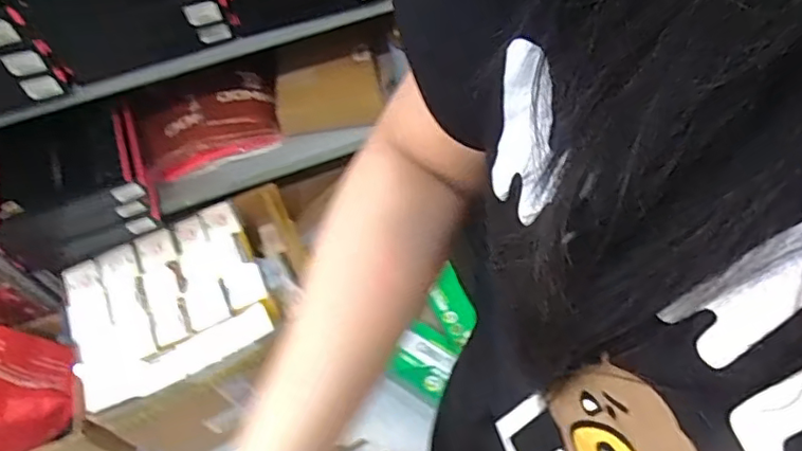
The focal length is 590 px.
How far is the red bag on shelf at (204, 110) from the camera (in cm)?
115.5
